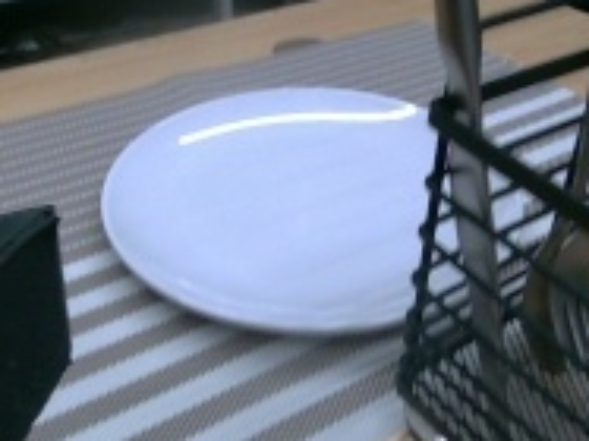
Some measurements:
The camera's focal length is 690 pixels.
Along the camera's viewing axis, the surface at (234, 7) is 2309 millimeters out.
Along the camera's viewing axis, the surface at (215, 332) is 282 millimeters out.
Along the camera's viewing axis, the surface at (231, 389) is 260 millimeters out.
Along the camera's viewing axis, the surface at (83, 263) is 315 millimeters out.
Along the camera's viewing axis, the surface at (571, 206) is 140 millimeters out.
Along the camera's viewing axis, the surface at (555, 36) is 541 millimeters out.
